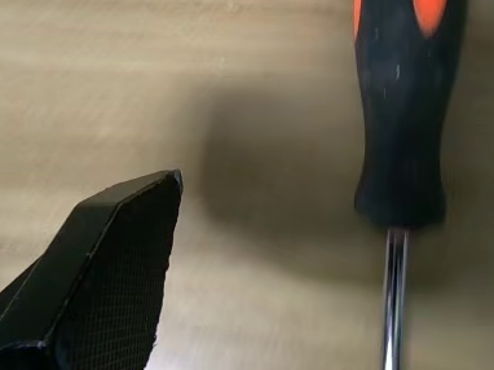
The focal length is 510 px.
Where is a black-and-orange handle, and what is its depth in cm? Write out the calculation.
Location: (409, 22)
Endpoints: (354, 30), (463, 30)
Span in pixels = 463 - 354 = 109 px
True span ≈ 2.3 cm
Depth = focal length · true span / span in pixels = 510 · 2.3 / 109 = 10.8 cm
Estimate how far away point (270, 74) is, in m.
0.12
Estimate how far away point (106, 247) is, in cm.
6.9
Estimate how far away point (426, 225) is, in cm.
10.7
